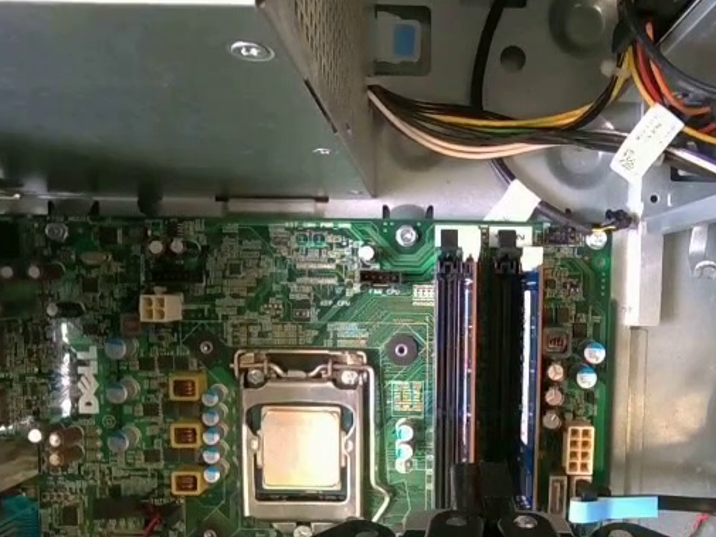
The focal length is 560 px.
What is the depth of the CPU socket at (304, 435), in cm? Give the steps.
Real span ≈ 6.7 cm
Edges: (304, 350), (304, 522)
Span in pixels = 522 - 350 = 172 px
Distance = focal length × real span / span in pixels = 560 × 6.7 / 172 = 21.8 cm
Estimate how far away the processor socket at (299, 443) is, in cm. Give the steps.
Real span ≈ 3.2 cm
Edges: (299, 407), (299, 489)
Span in pixels = 489 - 407 = 82 px
Distance = focal length × real span / span in pixels = 560 × 3.2 / 82 = 21.9 cm
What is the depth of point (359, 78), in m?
0.17
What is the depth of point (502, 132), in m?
0.21
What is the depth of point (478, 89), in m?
0.21
